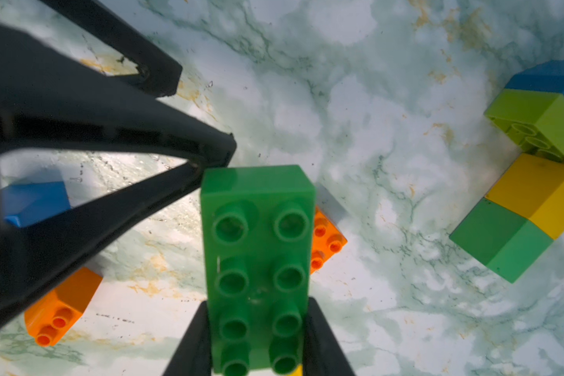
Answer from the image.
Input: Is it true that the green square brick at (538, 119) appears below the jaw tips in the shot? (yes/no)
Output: No.
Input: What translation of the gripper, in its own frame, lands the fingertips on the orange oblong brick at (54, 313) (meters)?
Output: Move the gripper 0.114 m to the left, 0.053 m down and 0.038 m forward.
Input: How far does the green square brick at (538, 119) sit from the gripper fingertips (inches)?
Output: About 7.4 in.
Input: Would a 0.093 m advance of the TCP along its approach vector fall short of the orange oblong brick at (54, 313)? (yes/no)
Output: no
